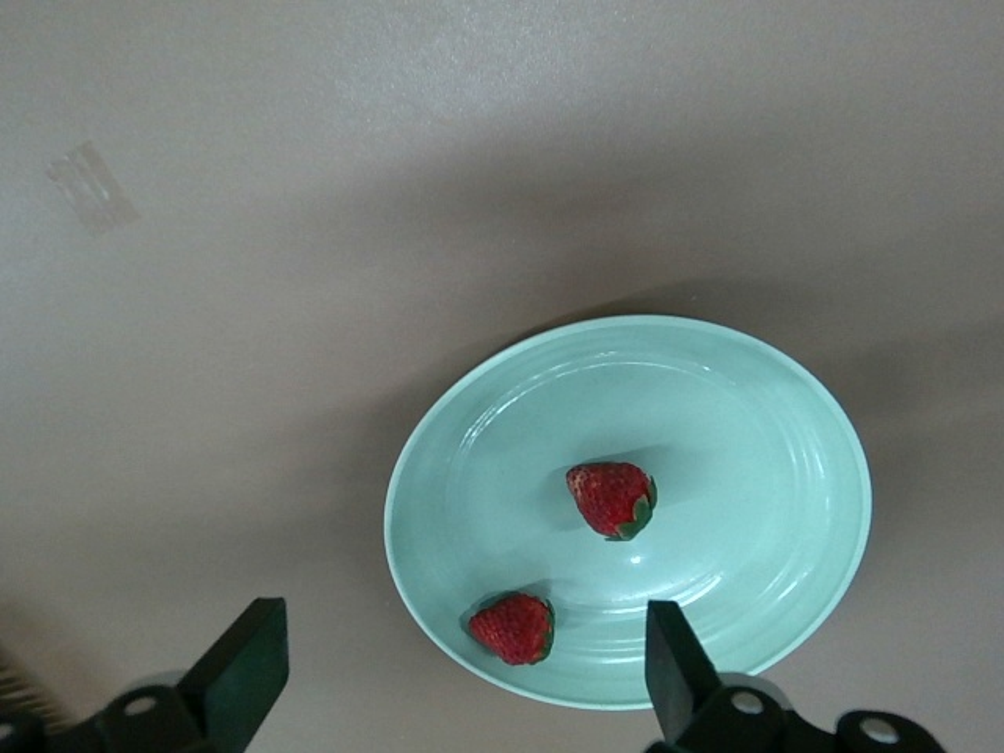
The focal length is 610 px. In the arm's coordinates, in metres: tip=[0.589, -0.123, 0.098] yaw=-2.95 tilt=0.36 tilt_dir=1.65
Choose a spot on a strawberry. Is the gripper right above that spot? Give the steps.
Strawberry: pixel (615, 493)
Going straight down, the gripper lands at: (490, 430)
Offset right in the picture ≈ 0.050 m
Offset up in the picture ≈ -0.017 m
Picture right, in the arm's axes = (cos(yaw), sin(yaw)) = (cos(-2.95), sin(-2.95)) = (-0.982, -0.190)
Picture up, in the arm's axes = (-sin(yaw), cos(yaw)) = (0.190, -0.982)
Move = offset right · picture right + offset up · picture up = 0.050 · (-0.982, -0.190) + (-0.017) · (0.190, -0.982) = (-0.052, 0.007) m
Target = tip + move = (0.589, -0.123) + (-0.052, 0.007) = (0.537, -0.116) m
Distance to move = √((-0.052)² + 0.007²) = 0.052 m
Lined up (within 0.02 m)? 0.052 ≥ 0.02, so no
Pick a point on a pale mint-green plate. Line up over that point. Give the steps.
Pale mint-green plate: pixel (755, 537)
Going straight down, the gripper lands at: (490, 430)
Offset right in the picture ≈ 0.117 m
Offset up in the picture ≈ -0.055 m
Picture right, in the arm's axes = (cos(yaw), sin(yaw)) = (cos(-2.95), sin(-2.95)) = (-0.982, -0.190)
Picture up, in the arm's axes = (-sin(yaw), cos(yaw)) = (0.190, -0.982)
Move = offset right · picture right + offset up · picture up = 0.117 · (-0.982, -0.190) + (-0.055) · (0.190, -0.982) = (-0.125, 0.032) m
Target = tip + move = (0.589, -0.123) + (-0.125, 0.032) = (0.464, -0.091) m
Distance to move = √((-0.125)² + 0.032²) = 0.129 m
Lined up before moving (within 0.02 m)? 0.129 ≥ 0.02, so no
